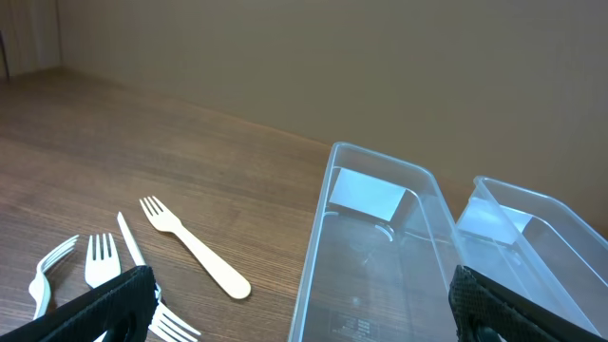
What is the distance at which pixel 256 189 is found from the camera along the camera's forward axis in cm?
43.3

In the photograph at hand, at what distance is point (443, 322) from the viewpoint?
0.318 m

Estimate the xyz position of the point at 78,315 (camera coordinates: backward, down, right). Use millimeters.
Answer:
(-64, 30, -48)

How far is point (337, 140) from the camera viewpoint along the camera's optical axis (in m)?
0.630

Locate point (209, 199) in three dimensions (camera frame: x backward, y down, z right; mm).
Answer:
(-388, 34, -120)

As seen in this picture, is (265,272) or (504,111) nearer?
(265,272)

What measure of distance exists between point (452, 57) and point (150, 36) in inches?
21.62

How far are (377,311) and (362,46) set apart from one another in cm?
42.8

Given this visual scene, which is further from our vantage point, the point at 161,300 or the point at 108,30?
the point at 108,30

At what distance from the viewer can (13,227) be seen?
281mm

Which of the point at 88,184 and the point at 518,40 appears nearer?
the point at 88,184

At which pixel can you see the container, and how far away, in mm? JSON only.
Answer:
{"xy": [381, 248], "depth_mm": 393}

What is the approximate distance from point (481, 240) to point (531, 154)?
0.274m

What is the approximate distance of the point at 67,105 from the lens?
492 mm

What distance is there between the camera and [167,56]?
1.928ft

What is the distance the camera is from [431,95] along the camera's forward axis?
565mm

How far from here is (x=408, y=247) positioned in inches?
15.89

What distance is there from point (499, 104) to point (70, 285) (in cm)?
66.3
